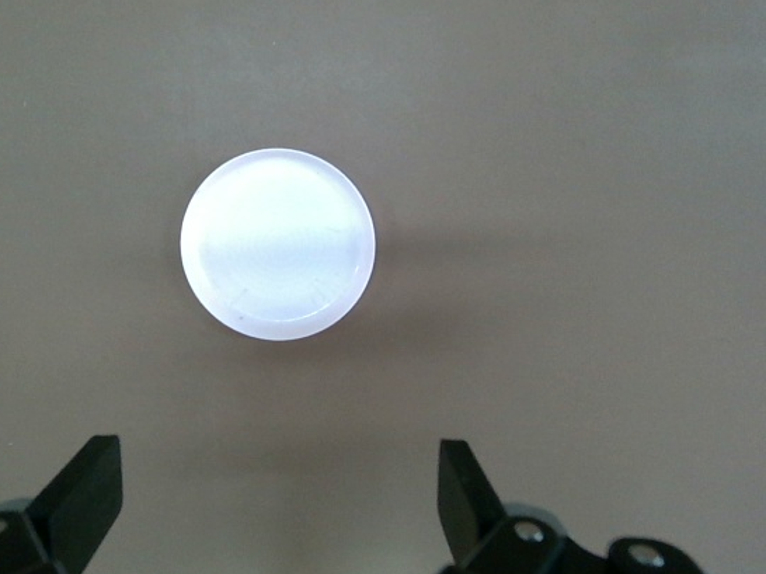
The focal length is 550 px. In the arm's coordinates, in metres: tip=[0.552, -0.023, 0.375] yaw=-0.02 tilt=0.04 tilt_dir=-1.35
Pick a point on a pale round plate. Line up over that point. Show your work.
Pale round plate: pixel (278, 242)
Spot straight below the gripper: (302, 258)
Gap right in the picture ≈ -0.023 m
Gap up in the picture ≈ 0.017 m
Picture right, in the arm's axes = (cos(yaw), sin(yaw)) = (cos(-0.02), sin(-0.02)) = (1.000, -0.020)
Picture up, in the arm's axes = (-sin(yaw), cos(yaw)) = (0.020, 1.000)
Move = gap right · picture right + gap up · picture up = -0.023 · (1.000, -0.020) + 0.017 · (0.020, 1.000) = (-0.023, 0.017) m
Target = tip + move = (0.552, -0.023) + (-0.023, 0.017) = (0.529, -0.006) m
Length of the move = √((-0.023)² + 0.017²) = 0.029 m
Lined up to begin with (within 0.02 m)? 0.029 ≥ 0.02, so no
